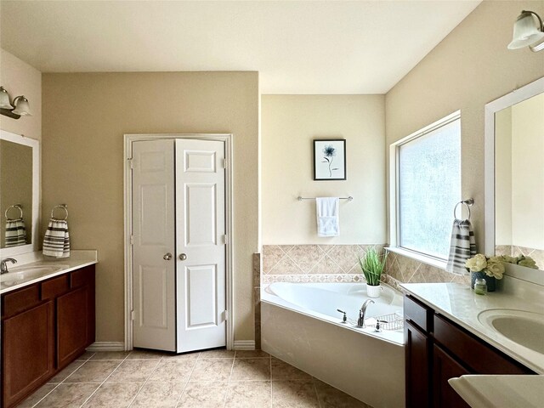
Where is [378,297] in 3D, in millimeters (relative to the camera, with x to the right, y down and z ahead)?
(1080, 951, 2887)

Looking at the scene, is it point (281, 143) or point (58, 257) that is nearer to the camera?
point (58, 257)

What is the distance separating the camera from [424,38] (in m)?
2.19

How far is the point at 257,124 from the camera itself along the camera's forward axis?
271cm

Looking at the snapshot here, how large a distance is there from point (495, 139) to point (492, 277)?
0.81m

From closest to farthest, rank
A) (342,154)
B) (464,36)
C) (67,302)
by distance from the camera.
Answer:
(464,36)
(67,302)
(342,154)

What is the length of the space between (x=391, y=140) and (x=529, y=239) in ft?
6.21

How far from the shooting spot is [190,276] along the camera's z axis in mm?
2592

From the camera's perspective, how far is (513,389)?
1.99 feet

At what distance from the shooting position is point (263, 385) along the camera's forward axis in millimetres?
2158

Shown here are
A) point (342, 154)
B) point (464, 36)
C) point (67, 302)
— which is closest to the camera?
point (464, 36)

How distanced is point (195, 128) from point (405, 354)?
2.43 meters

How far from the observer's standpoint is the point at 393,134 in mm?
3135

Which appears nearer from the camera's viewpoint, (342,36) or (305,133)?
(342,36)

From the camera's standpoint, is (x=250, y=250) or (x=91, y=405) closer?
(x=91, y=405)

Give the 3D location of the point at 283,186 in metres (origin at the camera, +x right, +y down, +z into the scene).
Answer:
(0.13, -0.20, 3.30)

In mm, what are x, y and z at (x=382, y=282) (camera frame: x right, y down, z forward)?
(1233, 874, 3170)

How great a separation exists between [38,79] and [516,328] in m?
3.98

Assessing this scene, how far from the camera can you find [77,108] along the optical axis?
2.71m

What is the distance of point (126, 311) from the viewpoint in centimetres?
266

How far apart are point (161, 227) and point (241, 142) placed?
1.08m

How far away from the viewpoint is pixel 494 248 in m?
1.72

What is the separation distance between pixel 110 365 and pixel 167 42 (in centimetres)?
271
